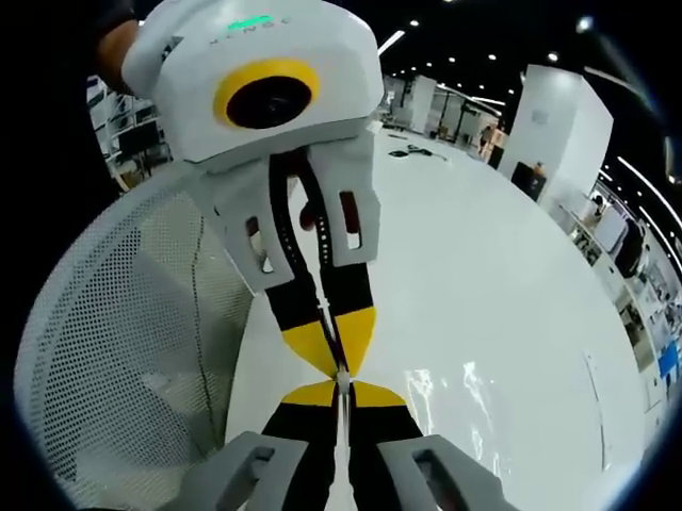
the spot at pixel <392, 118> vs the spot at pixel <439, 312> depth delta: 389 cm
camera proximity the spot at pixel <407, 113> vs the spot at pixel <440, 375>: the spot at pixel <440, 375>
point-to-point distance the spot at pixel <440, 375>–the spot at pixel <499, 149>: 368 cm
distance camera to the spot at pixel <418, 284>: 29 cm
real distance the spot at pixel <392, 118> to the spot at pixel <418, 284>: 533 cm
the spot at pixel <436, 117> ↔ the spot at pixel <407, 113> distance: 79 cm
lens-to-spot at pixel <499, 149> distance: 237 cm
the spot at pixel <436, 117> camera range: 419 cm
